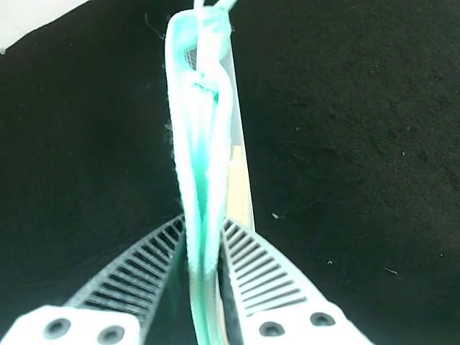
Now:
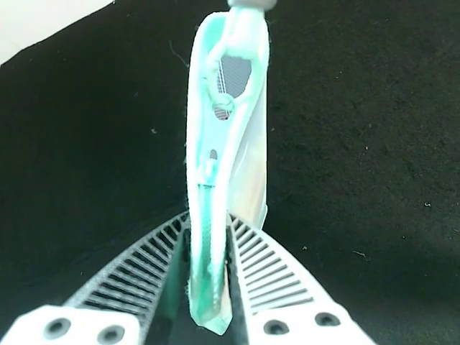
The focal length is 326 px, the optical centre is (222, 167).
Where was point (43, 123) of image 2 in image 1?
[48, 115]
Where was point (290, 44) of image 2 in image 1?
[319, 32]
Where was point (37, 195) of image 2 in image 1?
[42, 193]
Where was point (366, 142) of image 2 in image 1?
[402, 147]
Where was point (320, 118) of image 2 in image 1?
[352, 118]
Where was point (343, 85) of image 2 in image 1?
[379, 81]
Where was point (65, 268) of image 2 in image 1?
[71, 271]
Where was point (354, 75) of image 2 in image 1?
[392, 70]
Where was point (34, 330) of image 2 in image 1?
on the gripper
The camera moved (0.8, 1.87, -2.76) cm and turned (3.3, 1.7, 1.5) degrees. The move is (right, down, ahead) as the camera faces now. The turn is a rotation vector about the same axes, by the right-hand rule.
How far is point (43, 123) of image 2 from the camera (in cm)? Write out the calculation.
Same point in image 1: (48, 115)
Lens distortion: small
Corrected for the turn = (48, 115) rotated by (-3.3, -1.7, -1.5) degrees = (36, 138)
Disparity in y = 138 − 123 = 15 px
Pixels from centre = 138 − 167 = -29 px
Depth = (focal length × move down − pixels from centre × move ahead) / disparity = (326 × 1.87 − (-29) × (-2.76)) / 15 = (609.62 − 80.04) / 15 = 529.58 / 15 = 35.3 cm
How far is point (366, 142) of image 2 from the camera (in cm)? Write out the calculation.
Same point in image 1: (402, 147)
Lens distortion: small
Corrected for the turn = (402, 147) rotated by (-3.3, -1.7, -1.5) degrees = (389, 161)
Disparity in x = 389 − 366 = 23 px
Pixels from centre = 389 − 222 = 167 px
Depth = (focal length × move right − pixels from centre × move ahead) / disparity = (326 × 0.8 − 167 × (-2.76)) / 23 = (260.8 − (-460.92)) / 23 = 721.72 / 23 = 31.4 cm
